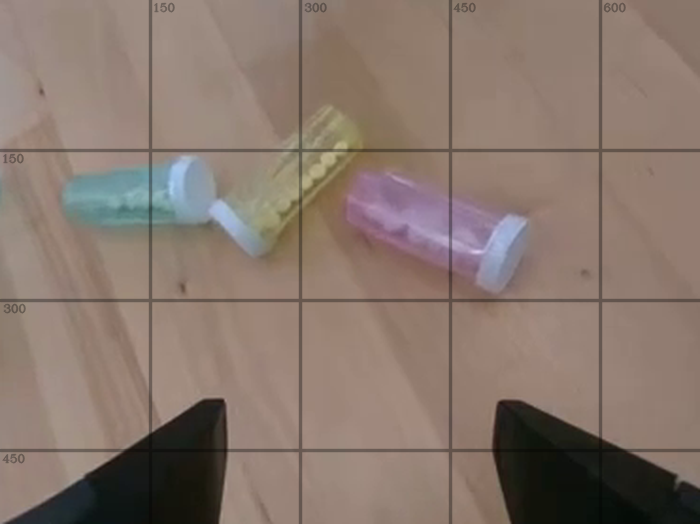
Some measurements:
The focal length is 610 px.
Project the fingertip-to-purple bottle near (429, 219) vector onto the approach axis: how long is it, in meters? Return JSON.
{"result_m": 0.116}

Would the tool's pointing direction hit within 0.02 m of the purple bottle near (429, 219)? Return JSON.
{"result": false}

